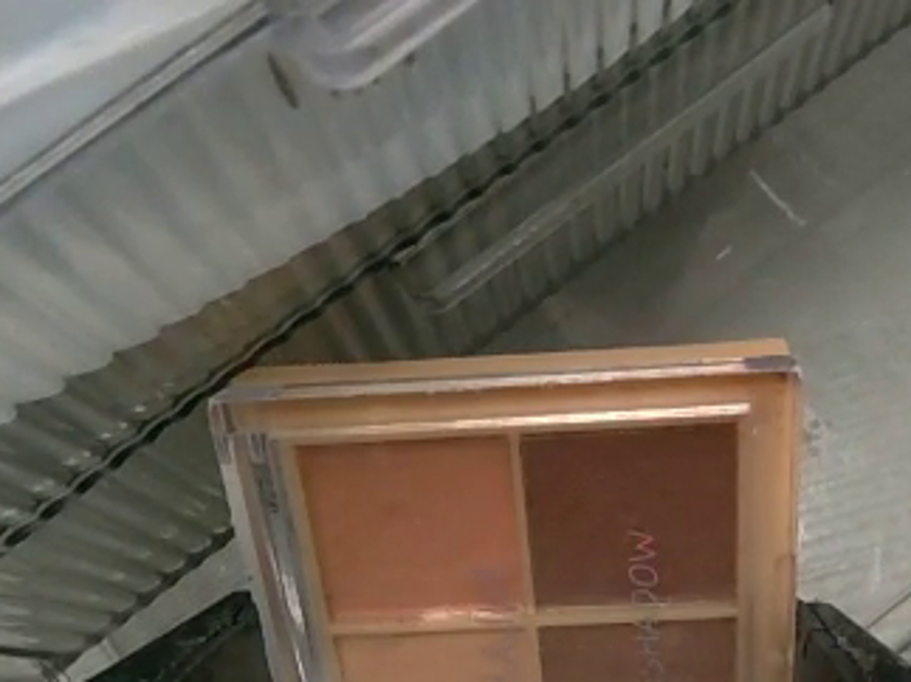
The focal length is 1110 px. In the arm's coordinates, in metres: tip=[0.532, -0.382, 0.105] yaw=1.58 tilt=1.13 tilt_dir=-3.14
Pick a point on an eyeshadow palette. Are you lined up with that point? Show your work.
Eyeshadow palette: pixel (520, 559)
Where the gripper would land if lowered straight down: (531, 625)
Error right in the picture ≈ -0.001 m
Error up in the picture ≈ 0.006 m
Picture right, in the arm's axes = (cos(yaw), sin(yaw)) = (cos(1.58), sin(1.58)) = (-0.009, 1.000)
Picture up, in the arm's axes = (-sin(yaw), cos(yaw)) = (-1.000, -0.009)
Move = error right × picture right + error up × picture up = -0.001 × (-0.009, 1.000) + 0.006 × (-1.000, -0.009) = (-0.006, -0.001) m
New position = tip + move = (0.532, -0.382) + (-0.006, -0.001) = (0.526, -0.383) m
Length of the move = √((-0.006)² + (-0.001)²) = 0.006 m
Lined up (within 0.02 m)? 0.006 < 0.02, so yes
